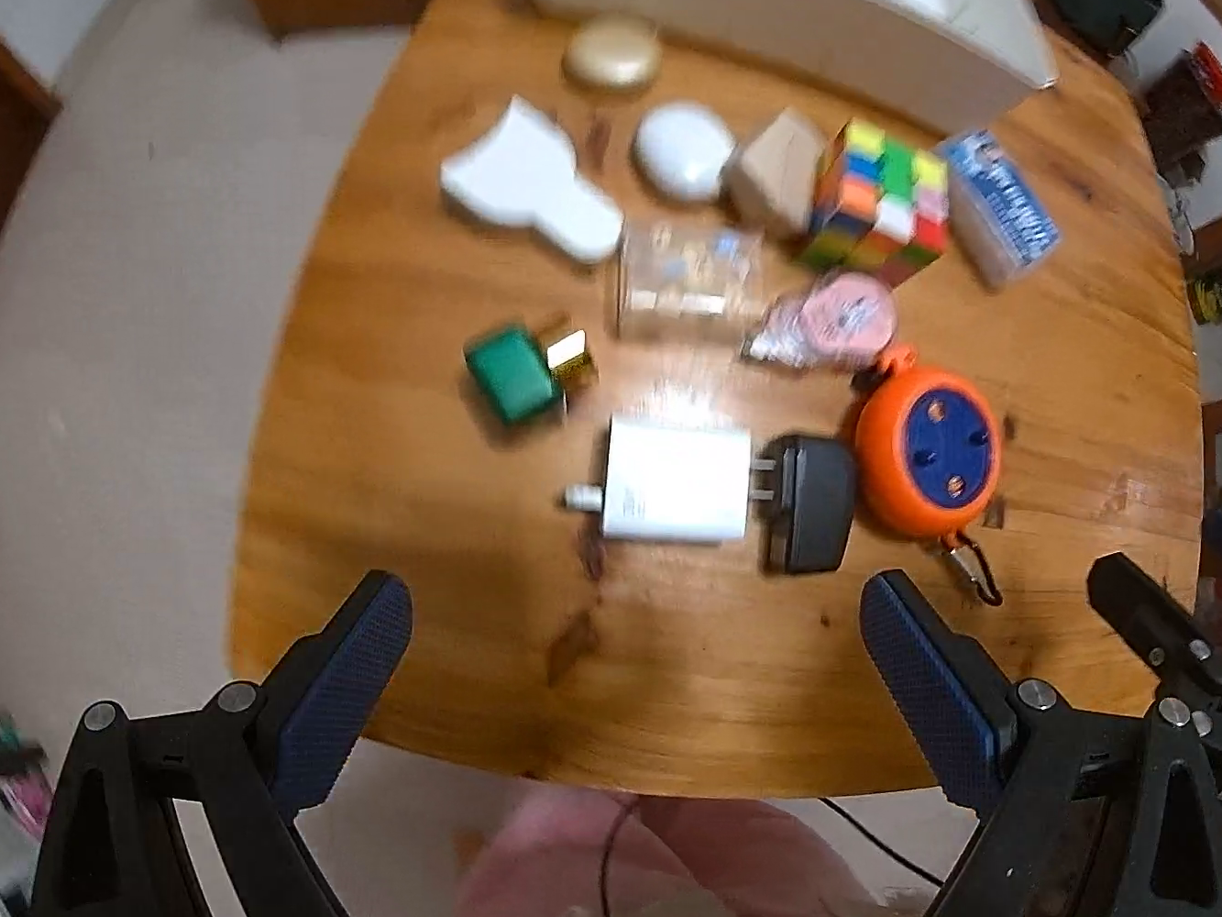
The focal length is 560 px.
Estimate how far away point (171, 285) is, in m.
0.830
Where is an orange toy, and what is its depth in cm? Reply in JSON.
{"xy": [927, 439], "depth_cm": 21.9}
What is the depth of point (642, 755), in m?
0.238
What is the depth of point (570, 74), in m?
0.267
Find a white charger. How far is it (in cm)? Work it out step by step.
Pixel: (677, 485)
Edge pixels: (653, 539), (666, 427)
Size in the image = sqrt((666 - 653)^2 + (539 - 427)^2) = 113 px
Actual size ≈ 4.6 cm
Distance = focal length * actual size / size in the image = 560 * 4.6 / 113 = 22.8 cm
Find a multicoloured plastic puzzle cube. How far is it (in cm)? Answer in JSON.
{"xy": [881, 208], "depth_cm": 21.3}
